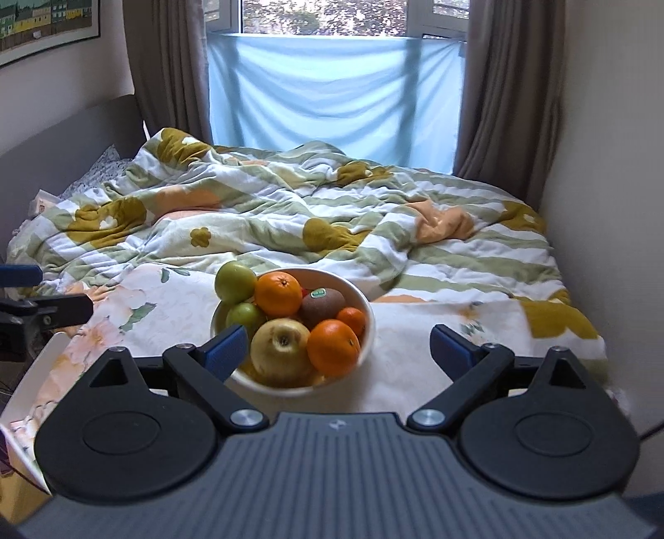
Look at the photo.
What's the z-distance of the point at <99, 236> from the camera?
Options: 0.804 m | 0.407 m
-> 0.804 m
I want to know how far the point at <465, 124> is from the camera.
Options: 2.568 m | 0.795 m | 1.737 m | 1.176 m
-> 1.176 m
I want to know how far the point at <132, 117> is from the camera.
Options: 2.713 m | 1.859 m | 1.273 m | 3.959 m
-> 1.273 m
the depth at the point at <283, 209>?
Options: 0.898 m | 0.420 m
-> 0.898 m
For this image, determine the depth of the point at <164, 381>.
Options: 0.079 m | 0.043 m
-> 0.079 m
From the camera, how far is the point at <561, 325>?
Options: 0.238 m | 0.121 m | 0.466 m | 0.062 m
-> 0.466 m
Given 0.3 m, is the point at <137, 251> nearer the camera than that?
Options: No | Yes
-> No
